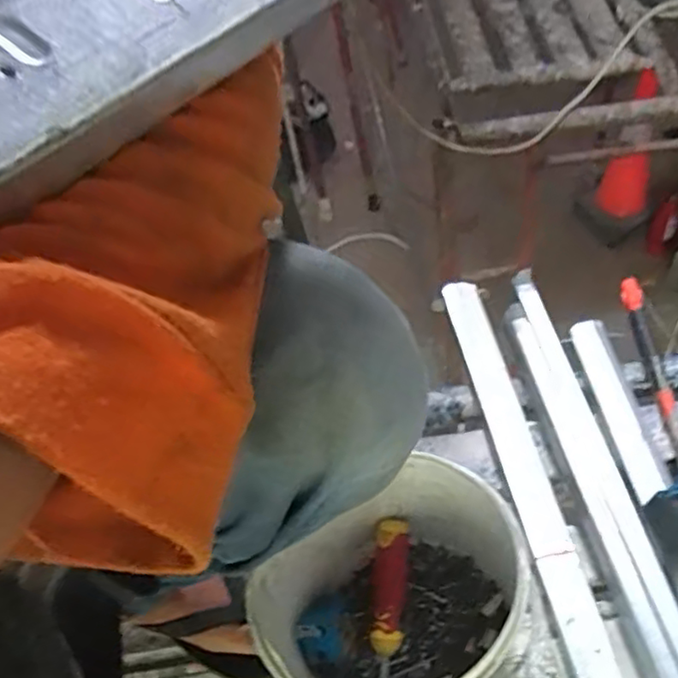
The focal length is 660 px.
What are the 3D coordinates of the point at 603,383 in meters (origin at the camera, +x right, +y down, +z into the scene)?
(0.286, 0.045, 0.680)

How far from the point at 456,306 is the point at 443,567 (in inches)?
12.51

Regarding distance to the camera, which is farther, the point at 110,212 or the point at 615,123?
the point at 615,123

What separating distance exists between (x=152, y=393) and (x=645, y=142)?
1.48 metres

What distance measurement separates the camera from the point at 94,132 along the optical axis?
0.21 metres

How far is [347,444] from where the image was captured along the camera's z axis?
10.21 inches

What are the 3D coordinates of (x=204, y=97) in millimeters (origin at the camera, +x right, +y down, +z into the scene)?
(-40, -74, 251)

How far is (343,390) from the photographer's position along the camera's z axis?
25.3cm

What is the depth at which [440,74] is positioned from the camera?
56.01 inches

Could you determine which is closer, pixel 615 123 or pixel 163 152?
pixel 163 152

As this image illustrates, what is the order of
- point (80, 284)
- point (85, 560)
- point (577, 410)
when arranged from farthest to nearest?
1. point (577, 410)
2. point (85, 560)
3. point (80, 284)

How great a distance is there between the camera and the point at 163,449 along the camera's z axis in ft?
0.60

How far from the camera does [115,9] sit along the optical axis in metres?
0.23

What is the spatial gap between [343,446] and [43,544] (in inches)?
4.18

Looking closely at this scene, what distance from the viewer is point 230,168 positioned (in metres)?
0.25

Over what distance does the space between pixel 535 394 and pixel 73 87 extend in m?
0.54

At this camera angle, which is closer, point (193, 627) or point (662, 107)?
point (193, 627)

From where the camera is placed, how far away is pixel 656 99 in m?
1.29

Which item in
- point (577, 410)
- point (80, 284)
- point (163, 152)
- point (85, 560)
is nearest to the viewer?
point (80, 284)

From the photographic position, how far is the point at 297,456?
256 millimetres

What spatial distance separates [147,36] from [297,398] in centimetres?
11.4

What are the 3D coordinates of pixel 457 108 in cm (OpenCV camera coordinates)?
(24.7, -44.2, 141.0)

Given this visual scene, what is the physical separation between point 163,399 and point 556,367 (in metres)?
0.56
